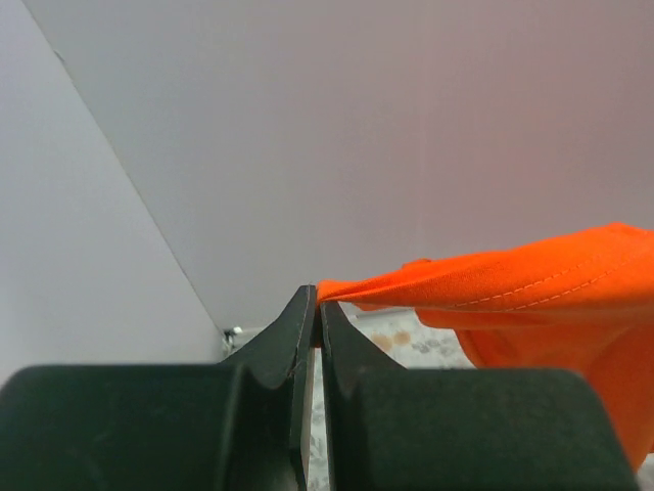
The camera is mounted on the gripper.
Question: Which object lies further away from the lens, point (79, 464) or the t-shirt @ (511, 285)?
1) the t-shirt @ (511, 285)
2) point (79, 464)
Answer: 1

Question: Which of the two, point (251, 231) or point (42, 71), is further from the camera?
1) point (42, 71)
2) point (251, 231)
Answer: 2

Question: Not the pixel distance, the real one: how far is the t-shirt @ (511, 285) from point (42, 71)?
1) 411.8 centimetres
2) 45.6 centimetres
3) 197.8 centimetres
4) 95.0 centimetres
Answer: 2

Question: How far is point (156, 41) from where the picture was taken?
1) 85.4 centimetres
2) 41.4 centimetres
Answer: 2

Question: Compared to point (123, 184), how much farther from the lens is point (178, 282)?
1) 46.3 centimetres
2) 23.3 centimetres
3) 11.8 centimetres
4) 5.9 centimetres
Answer: 3

Question: Is point (480, 84) at less than 60 centimetres from the camera?
1) No
2) Yes
Answer: 2

Question: How much is the distance from point (251, 231) to point (79, 464)?
1) 15.2 centimetres
2) 57.2 centimetres
3) 36.7 centimetres
4) 23.6 centimetres
Answer: 2

